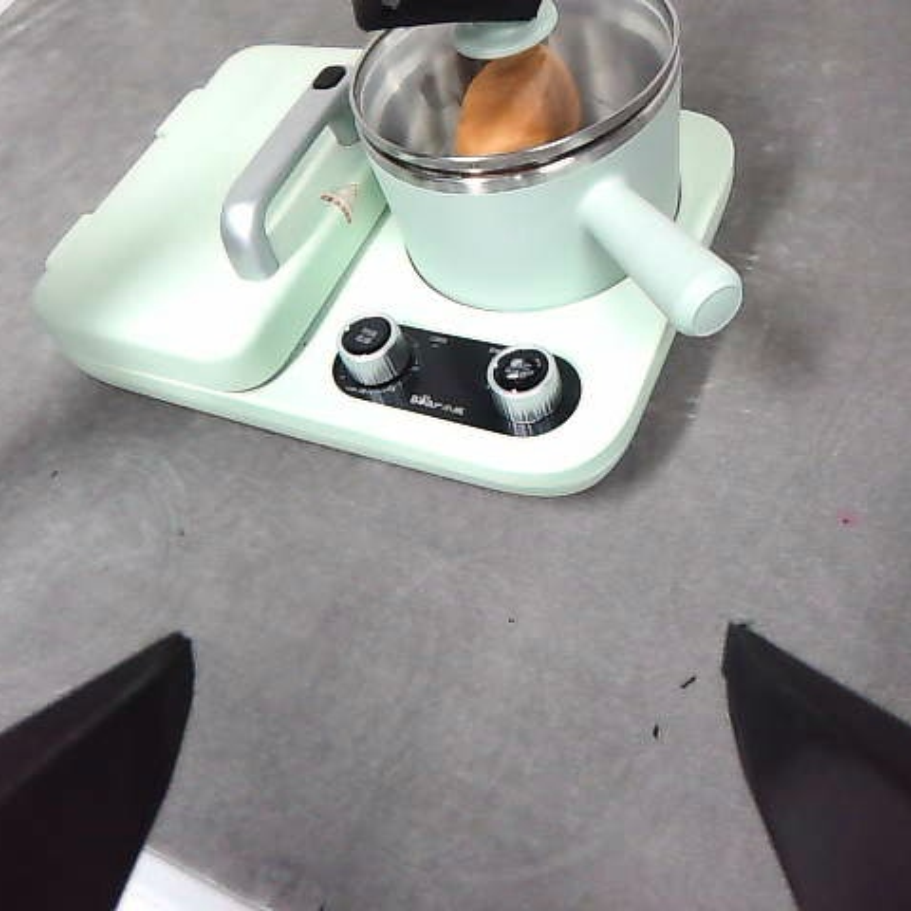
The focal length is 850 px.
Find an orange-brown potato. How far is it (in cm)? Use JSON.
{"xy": [520, 103], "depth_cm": 40.4}
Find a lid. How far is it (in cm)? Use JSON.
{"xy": [617, 46], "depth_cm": 42.6}
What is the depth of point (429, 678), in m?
0.40
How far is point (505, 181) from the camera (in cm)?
37.3
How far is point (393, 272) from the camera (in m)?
0.48
